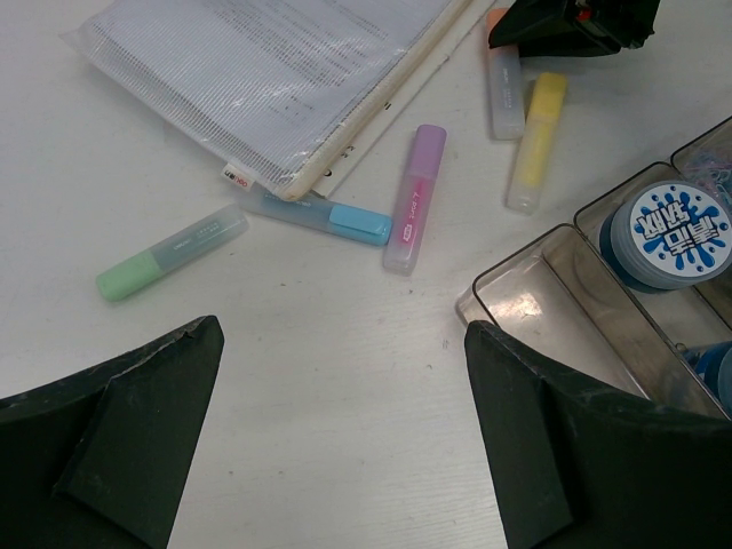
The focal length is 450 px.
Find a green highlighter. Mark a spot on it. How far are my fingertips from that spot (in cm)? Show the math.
Where the fingertips would meet: at (341, 329), depth ≈ 14.9 cm
Green highlighter: at (173, 254), depth ≈ 33.4 cm
Forward = object depth - fingertip depth = 33.4 - 14.9 = 18.5 cm
Right of the fingertips ≈ -13.2 cm
Down from the fingertips ≈ -3.5 cm
Straight-line distance = sqrt(forward^2 + right^2 + down^2) = sqrt(18.5^2 + (-13.2)^2 + (-3.5)^2) = 23.0 cm
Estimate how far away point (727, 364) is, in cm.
25.3
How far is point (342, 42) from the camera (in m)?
0.375
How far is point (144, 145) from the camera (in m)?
0.373
